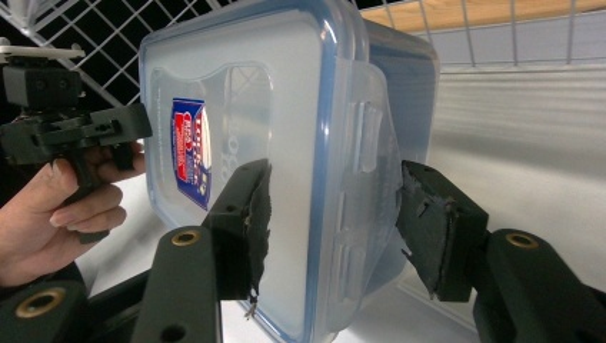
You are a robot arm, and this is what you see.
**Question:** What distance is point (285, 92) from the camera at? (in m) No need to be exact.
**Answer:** It's about 0.09m away.

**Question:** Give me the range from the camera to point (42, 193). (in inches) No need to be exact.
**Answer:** I'd say 10in.

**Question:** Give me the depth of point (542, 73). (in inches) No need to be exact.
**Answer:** 7in from the camera.

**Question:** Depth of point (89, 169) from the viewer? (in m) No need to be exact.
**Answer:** Maybe 0.25m.

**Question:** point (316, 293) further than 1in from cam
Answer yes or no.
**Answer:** Yes.

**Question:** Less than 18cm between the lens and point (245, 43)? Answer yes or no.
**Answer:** Yes.

